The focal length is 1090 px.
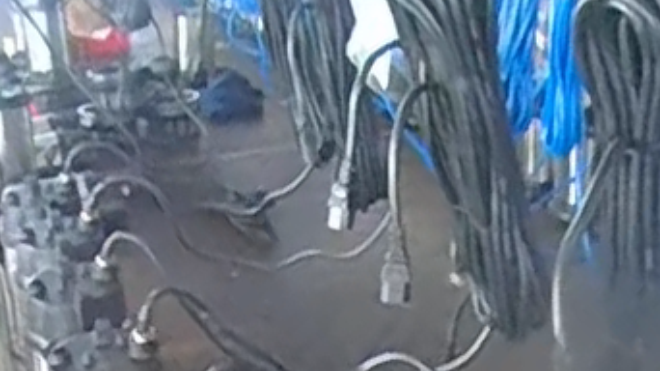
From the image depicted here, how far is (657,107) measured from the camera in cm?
65.0

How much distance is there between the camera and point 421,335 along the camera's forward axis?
1.739m

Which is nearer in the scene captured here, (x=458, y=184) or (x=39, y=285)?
(x=458, y=184)

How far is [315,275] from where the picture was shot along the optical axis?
157.8cm

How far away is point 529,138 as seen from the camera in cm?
89.2

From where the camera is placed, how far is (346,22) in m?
1.176

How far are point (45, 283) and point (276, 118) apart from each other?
1.455 meters

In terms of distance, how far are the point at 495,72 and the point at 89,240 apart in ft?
2.253

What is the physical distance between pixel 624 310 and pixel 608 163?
11.9cm

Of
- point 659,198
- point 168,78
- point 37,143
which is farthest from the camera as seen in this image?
point 168,78

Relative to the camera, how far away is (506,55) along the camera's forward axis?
35.44 inches

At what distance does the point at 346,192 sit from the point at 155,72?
1594mm

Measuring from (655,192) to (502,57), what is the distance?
233 mm

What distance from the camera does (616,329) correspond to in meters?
0.760

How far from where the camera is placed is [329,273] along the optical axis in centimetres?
157.0

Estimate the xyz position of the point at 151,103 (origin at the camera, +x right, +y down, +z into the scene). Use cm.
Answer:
(-41.7, -19.2, 251.0)

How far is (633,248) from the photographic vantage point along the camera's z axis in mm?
723

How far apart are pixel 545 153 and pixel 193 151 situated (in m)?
1.716

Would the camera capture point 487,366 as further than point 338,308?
No

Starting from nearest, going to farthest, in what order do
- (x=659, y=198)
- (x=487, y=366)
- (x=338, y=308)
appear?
1. (x=659, y=198)
2. (x=487, y=366)
3. (x=338, y=308)

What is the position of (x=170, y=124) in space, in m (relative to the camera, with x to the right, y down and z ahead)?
(-0.372, -0.142, 2.519)

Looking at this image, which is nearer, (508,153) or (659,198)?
(659,198)

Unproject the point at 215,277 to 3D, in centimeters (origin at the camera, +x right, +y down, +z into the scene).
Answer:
(-18.6, 14.9, 175.5)
